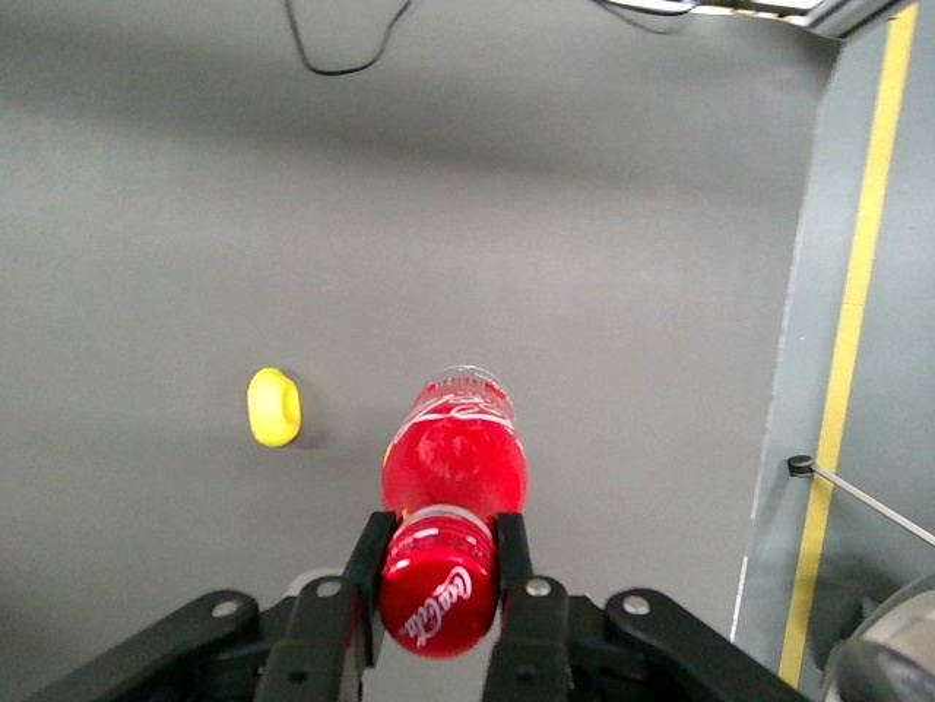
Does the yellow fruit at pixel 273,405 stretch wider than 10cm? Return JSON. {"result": false}
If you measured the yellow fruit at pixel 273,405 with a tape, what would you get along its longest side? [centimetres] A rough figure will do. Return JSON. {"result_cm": 8}
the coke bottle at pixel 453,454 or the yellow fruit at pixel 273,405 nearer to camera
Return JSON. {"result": "coke bottle"}
